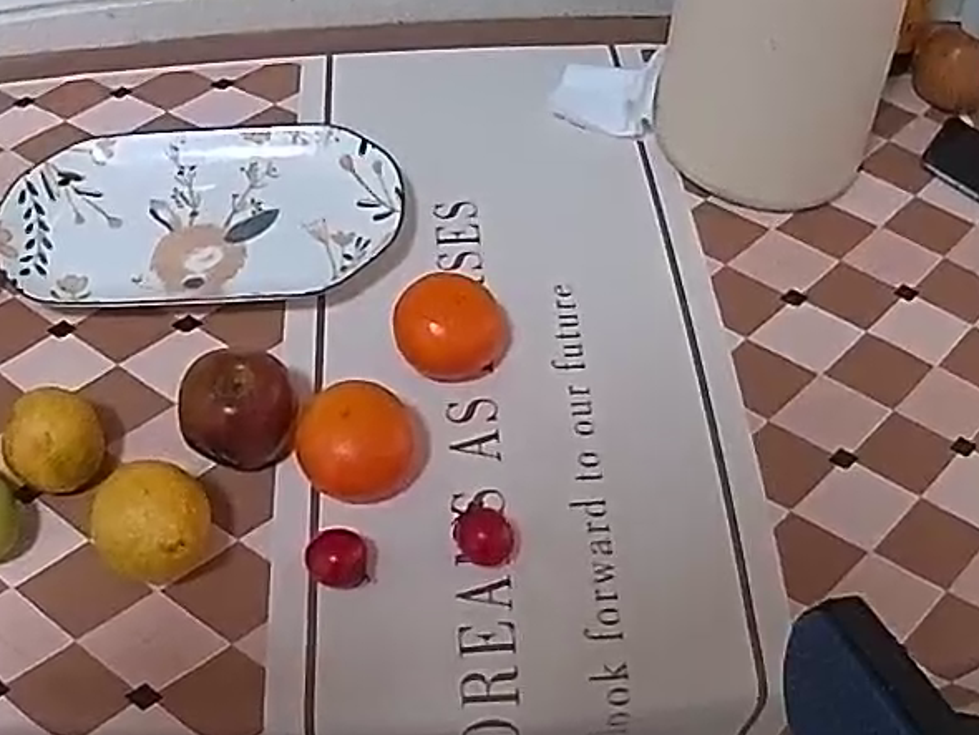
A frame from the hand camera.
If the small red tomato at pixel (332, 558) is dragged toward the small round fruit at pixel (148, 513), which side of the small red tomato at pixel (332, 558) trails, right or left?
Right.

Starting a slow upward pan at the bottom of the picture, which would a viewer see before the other: the small round fruit at pixel (148, 513) or the phone?
The small round fruit.

Would a person facing the camera see the phone to the right of the small red tomato at pixel (332, 558)?
No.

Listing the small round fruit at pixel (148, 513) and the phone by position from left to right, someone accidentally reversed the order. Which ended up first, the phone or the small round fruit at pixel (148, 513)?
The phone.

If you crop this photo a little at a time from the bottom edge, which of the small red tomato at pixel (332, 558) or the phone gets cut off first?
The small red tomato.

